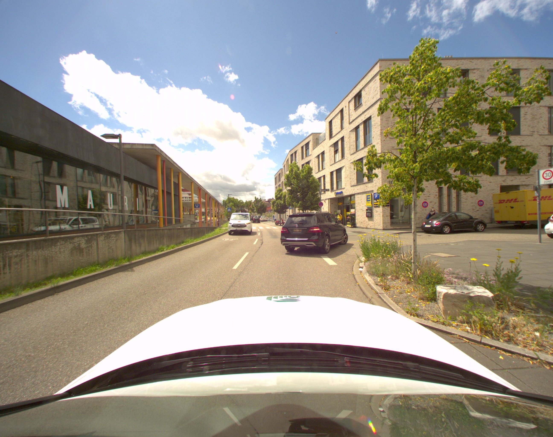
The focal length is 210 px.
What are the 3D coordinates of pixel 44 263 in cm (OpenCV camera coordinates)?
(-553, 107, 485)

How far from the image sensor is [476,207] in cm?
1803

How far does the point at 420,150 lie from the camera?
13.7 feet

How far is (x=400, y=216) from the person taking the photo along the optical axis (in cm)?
1812

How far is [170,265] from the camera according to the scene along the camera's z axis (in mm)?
6504

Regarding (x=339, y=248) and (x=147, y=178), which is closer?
(x=339, y=248)

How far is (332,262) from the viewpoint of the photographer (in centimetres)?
674

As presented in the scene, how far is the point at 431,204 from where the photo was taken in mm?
17923

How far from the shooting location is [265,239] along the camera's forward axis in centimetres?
1448

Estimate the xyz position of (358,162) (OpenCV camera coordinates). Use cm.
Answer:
(160, -111, 424)

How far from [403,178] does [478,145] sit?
47.4 inches

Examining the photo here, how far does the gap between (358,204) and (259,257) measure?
1627 centimetres

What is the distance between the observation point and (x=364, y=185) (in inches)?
794

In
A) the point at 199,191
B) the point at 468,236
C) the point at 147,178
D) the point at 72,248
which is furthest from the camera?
the point at 199,191

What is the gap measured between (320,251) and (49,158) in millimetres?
10877

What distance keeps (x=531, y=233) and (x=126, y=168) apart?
2373cm

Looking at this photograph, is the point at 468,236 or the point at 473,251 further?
the point at 468,236

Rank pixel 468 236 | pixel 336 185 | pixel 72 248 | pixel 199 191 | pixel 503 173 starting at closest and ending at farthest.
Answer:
pixel 72 248
pixel 468 236
pixel 503 173
pixel 336 185
pixel 199 191

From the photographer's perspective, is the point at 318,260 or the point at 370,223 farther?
the point at 370,223

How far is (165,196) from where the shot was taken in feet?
57.4

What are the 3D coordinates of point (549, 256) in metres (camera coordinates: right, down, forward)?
(7.70, 1.10, 5.93)

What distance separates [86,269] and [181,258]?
2.65 metres

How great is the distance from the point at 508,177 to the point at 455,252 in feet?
59.3
